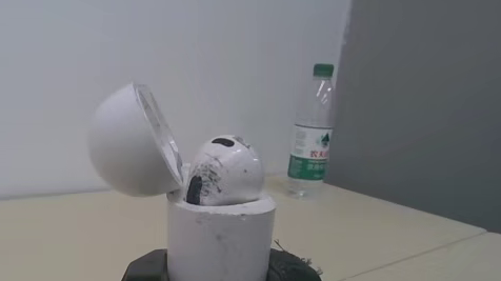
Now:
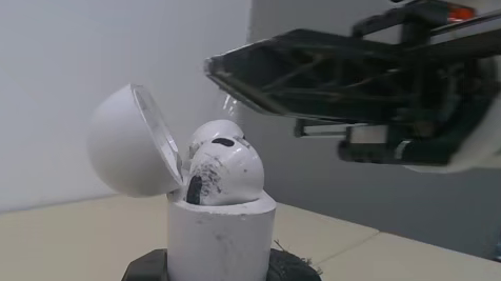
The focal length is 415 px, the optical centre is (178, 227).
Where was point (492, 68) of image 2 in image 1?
out of view
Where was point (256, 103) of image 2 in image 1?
moved
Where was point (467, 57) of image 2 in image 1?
out of view
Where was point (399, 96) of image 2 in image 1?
moved
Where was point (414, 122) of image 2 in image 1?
out of view
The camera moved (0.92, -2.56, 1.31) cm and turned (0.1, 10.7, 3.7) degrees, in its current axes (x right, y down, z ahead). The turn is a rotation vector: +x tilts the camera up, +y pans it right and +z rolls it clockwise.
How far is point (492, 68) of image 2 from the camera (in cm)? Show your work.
Same point in image 1: out of view, so can't triangulate
Estimated depth: about 14.1 cm
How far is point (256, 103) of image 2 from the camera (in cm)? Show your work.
Same point in image 1: it moved, so can't triangulate
Estimated depth: about 13.1 cm
